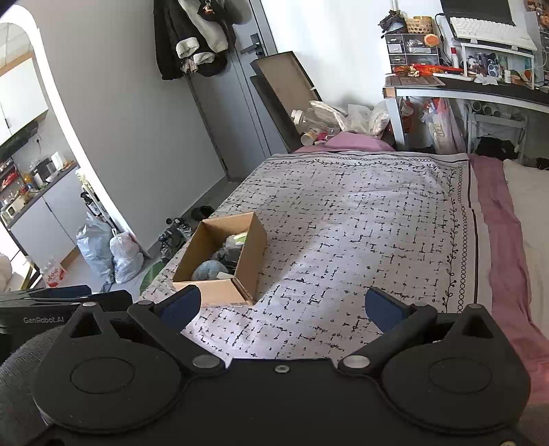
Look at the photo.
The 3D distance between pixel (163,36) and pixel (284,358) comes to 1778mm.
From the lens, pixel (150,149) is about 1486mm away.
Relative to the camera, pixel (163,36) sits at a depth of 1149mm.
